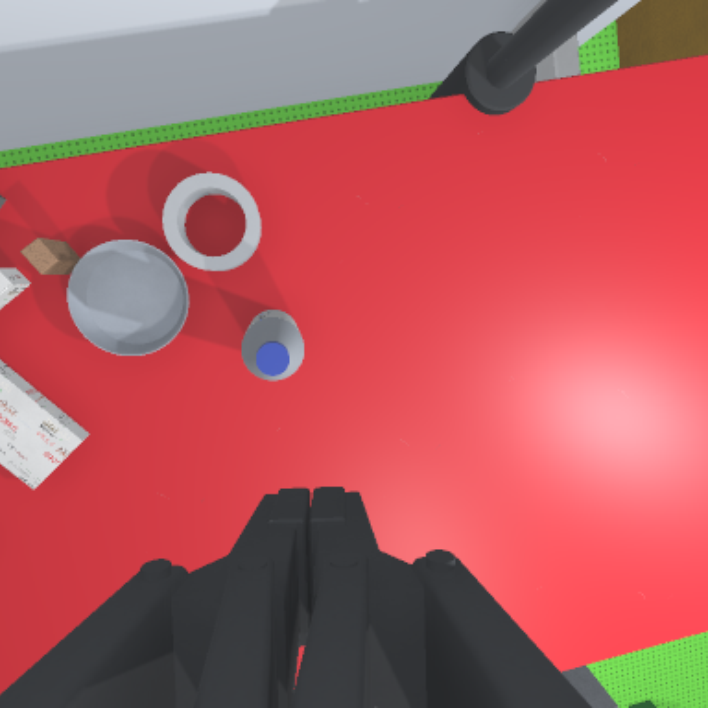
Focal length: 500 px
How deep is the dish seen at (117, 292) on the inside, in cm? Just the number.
2.8
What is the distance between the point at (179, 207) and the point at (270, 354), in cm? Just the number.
22.9
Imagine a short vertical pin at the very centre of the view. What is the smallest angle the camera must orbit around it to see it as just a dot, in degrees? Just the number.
12
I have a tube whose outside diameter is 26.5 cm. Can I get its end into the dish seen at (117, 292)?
No
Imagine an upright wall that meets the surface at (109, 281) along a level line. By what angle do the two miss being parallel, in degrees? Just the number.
90
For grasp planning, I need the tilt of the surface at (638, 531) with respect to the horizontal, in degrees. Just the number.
0
